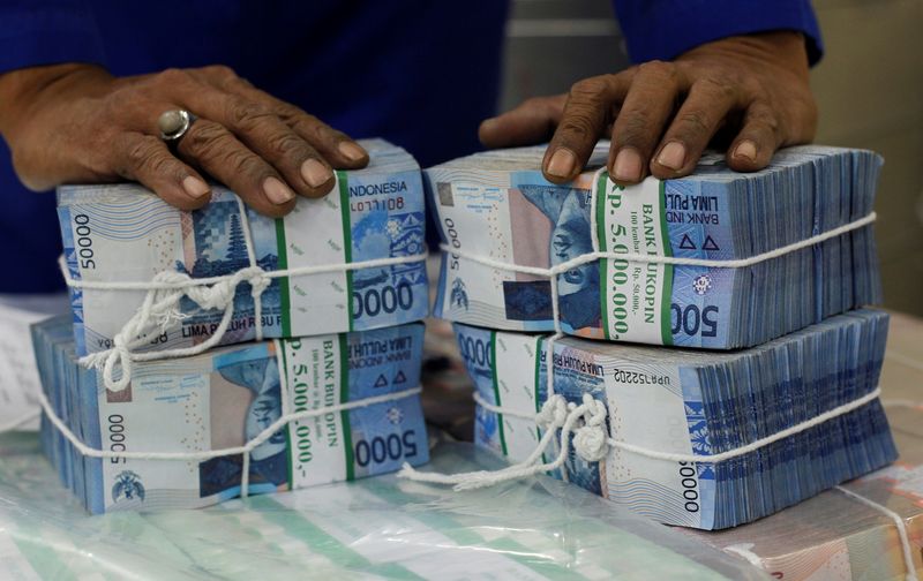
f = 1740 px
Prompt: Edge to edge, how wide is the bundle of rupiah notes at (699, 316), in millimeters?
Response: 147 mm

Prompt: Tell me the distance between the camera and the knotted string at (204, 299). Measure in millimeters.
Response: 705 mm

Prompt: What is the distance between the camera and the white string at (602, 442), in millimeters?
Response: 703 mm

